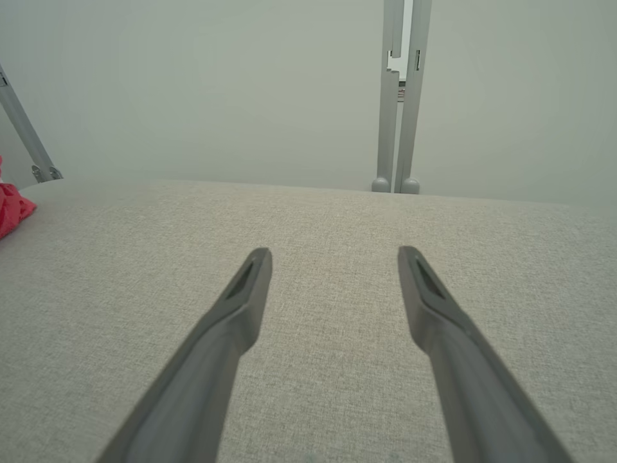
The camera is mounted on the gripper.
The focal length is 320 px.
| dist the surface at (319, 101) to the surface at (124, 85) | 48.5 centimetres |
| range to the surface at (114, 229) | 38.7 centimetres |
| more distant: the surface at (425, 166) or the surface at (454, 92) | the surface at (425, 166) |
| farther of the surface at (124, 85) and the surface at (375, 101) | the surface at (124, 85) |
